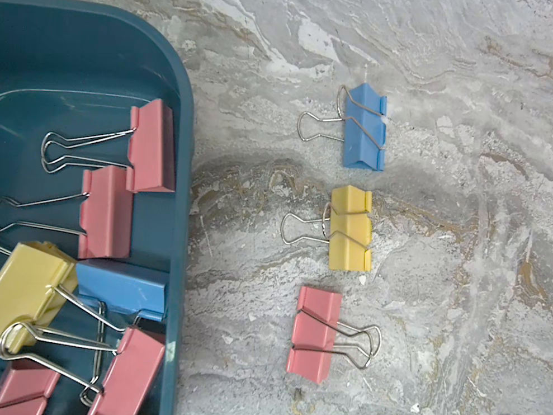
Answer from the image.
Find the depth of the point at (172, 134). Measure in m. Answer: 0.248 m
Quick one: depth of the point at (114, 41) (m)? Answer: 0.224 m
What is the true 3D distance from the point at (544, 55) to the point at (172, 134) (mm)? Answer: 284 mm
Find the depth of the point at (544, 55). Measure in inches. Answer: 10.8 in
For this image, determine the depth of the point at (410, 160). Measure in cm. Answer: 26.2 cm
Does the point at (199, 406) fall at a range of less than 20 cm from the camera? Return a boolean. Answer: false
